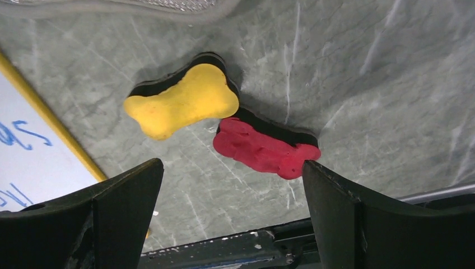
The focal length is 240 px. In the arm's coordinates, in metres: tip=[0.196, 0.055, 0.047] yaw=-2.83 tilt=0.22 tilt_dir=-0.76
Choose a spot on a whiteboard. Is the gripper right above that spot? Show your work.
Whiteboard: at (45, 173)
Going straight down, the gripper lands at: (236, 142)
Error right in the image ≈ -0.188 m
Error up in the image ≈ -0.066 m
Image right, in the arm's axes = (cos(yaw), sin(yaw)) = (cos(-2.83), sin(-2.83)) = (-0.952, -0.307)
Image up, in the arm's axes = (-sin(yaw), cos(yaw)) = (0.307, -0.952)
Move = error right * image right + error up * image up = -0.188 * (-0.952, -0.307) + (-0.066) * (0.307, -0.952) = (0.159, 0.121) m
Target = tip + move = (0.196, 0.055) + (0.159, 0.121) = (0.355, 0.176) m
Length of the move = sqrt(0.159^2 + 0.121^2) = 0.200 m
Lined up (within 0.02 m)? 0.200 >= 0.02, so no
